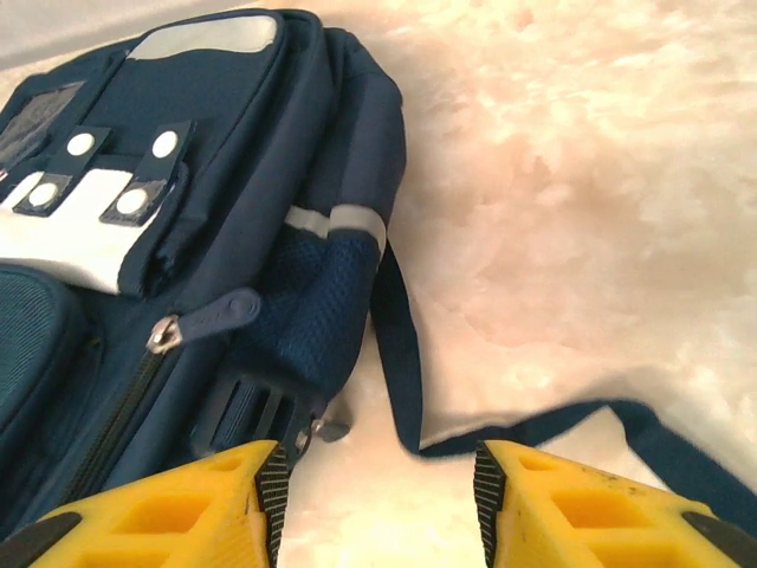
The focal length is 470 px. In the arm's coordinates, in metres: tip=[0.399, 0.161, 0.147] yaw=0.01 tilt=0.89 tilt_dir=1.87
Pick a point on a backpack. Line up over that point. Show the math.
Backpack: pixel (237, 201)
Spot straight below the gripper: (478, 474)
Offset right in the image ≈ -0.076 m
Offset up in the image ≈ 0.104 m
Image right, in the arm's axes = (cos(yaw), sin(yaw)) = (cos(0.01), sin(0.01)) = (1.000, 0.010)
Image up, in the arm's axes = (-sin(yaw), cos(yaw)) = (-0.010, 1.000)
Move = offset right × image right + offset up × image up = -0.076 × (1.000, 0.010) + 0.104 × (-0.010, 1.000) = (-0.077, 0.103) m
New position = tip + move = (0.399, 0.161) + (-0.077, 0.103) = (0.322, 0.264) m
Length of the move = √((-0.077)² + 0.103²) = 0.129 m
Lined up before moving (within 0.02 m)? 0.129 ≥ 0.02, so no
